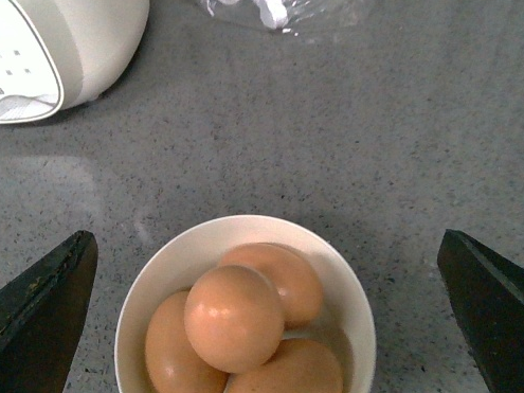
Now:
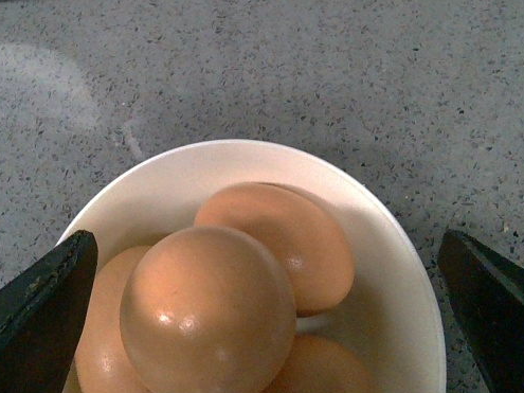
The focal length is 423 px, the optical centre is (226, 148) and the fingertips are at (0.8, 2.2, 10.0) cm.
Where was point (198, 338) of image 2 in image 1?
[230, 321]
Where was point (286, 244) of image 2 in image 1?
[277, 279]
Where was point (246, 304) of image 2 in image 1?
[257, 304]
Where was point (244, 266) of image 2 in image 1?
[255, 283]
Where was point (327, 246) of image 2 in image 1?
[304, 279]
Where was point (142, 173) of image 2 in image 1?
[178, 242]
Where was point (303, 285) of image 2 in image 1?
[290, 305]
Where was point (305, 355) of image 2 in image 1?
[292, 345]
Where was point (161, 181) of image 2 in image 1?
[190, 248]
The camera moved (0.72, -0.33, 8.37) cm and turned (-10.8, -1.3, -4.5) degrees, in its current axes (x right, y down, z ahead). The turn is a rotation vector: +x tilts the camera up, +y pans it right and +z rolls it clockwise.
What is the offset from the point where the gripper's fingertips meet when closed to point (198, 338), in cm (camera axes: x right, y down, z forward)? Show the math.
Match in image 1: (230, 321)
Lens distortion: small
Without the rotation = (230, 321) rotated by (10.8, 1.3, 4.5) degrees = (229, 234)
Parallax in y = 234 - 338 = -104 px
Pixels from centre = 234 - 148 = 86 px
Depth = (focal length * move down - pixels from centre * move ahead) / parallax = (423 * (-0.33) - 86 * 8.37) / (-104) = (-139.59 - 719.82) / (-104) = -859.41 / (-104) = 8.3 cm
Right of the camera = (x - centre x) * depth / focal length = (198 - 226) * 8.3 / 423 = -0.5 cm
Down from the camera = (y - centre y) * depth / focal length = (338 - 148) * 8.3 / 423 = 3.7 cm
From the fingertips = (right, down, depth) - fingertips = (-0.5, 3.7, 8.3) - (0.8, 2.2, 10.0) = (-1.3, 1.5, -1.7) cm
Between the fingers? yes
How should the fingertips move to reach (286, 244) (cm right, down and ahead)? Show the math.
Match in image 1: (277, 279)
Lens distortion: small
Without the rotation = (277, 279) rotated by (10.8, 1.3, 4.5) degrees = (278, 200)
Parallax in y = 200 - 244 = -44 px
Pixels from centre = 200 - 148 = 52 px
Depth = (focal length * move down - pixels from centre * move ahead) / parallax = (423 * (-0.33) - 52 * 8.37) / (-44) = (-139.59 - 435.24) / (-44) = -574.83 / (-44) = 13.1 cm
Right of the camera = (x - centre x) * depth / focal length = (286 - 226) * 13.1 / 423 = 1.9 cm
Down from the camera = (y - centre y) * depth / focal length = (244 - 148) * 13.1 / 423 = 3.0 cm
From the fingertips = (right, down, depth) - fingertips = (1.9, 3.0, 13.1) - (0.8, 2.2, 10.0) = (1.1, 0.8, 3.1) cm
Between the fingers? no
